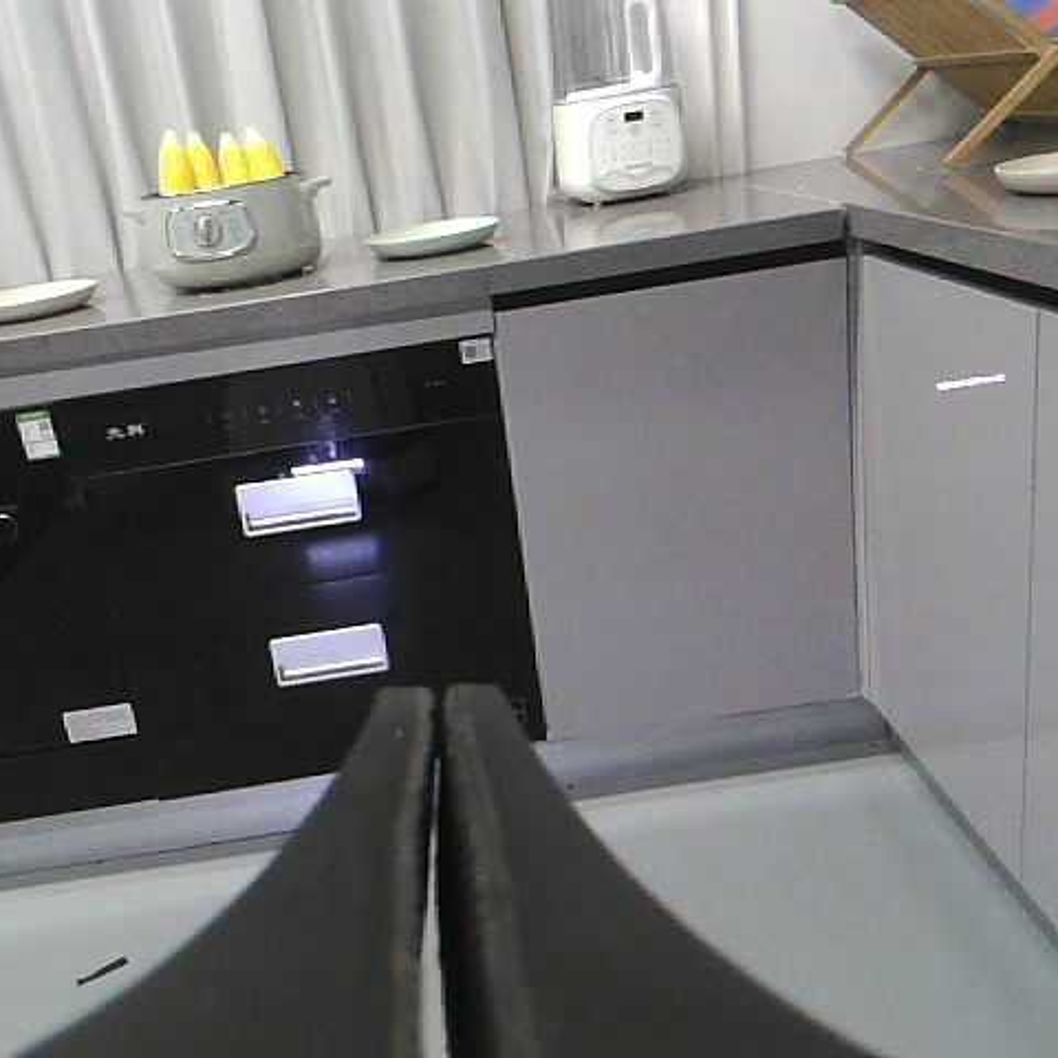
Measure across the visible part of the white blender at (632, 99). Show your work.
Real span ≈ 19.6 cm
Edge pixels: (555, 101), (677, 99)
Apparent span = √((677 − 555)² + (101 − 99)²) = 122 px
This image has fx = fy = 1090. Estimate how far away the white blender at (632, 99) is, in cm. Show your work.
Distance = focal length × real span / apparent span = 1090 × 19.6 / 122 = 175.1 cm
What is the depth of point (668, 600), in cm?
158.0
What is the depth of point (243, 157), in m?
1.631
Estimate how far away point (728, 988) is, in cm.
6.6
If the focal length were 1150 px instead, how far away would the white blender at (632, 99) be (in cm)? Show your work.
Distance = focal length × real span / apparent span = 1150 × 19.6 / 122 = 184.8 cm
